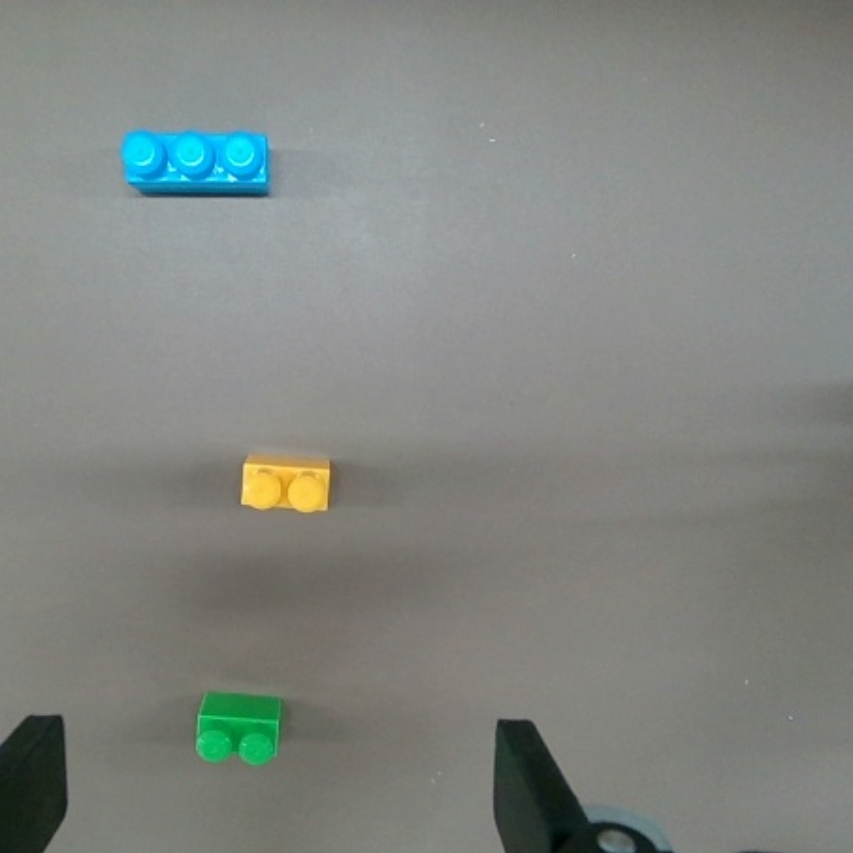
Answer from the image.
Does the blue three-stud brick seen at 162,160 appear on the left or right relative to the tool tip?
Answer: Left.
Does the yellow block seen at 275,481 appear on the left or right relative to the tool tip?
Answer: Left.
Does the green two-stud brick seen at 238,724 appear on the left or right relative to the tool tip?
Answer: Left.
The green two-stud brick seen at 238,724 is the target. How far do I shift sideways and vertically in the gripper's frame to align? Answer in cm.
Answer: Left: 6.1 centimeters, down: 17.7 centimeters.
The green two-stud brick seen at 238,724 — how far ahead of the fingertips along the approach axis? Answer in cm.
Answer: About 38.6 centimeters.
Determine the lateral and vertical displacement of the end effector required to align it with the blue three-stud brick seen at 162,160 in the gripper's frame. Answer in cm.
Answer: Left: 10.0 centimeters, up: 23.1 centimeters.
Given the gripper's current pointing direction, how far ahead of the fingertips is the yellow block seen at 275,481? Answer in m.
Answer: About 0.358 meters.
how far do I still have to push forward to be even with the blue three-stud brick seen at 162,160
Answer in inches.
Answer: About 13.2 inches.
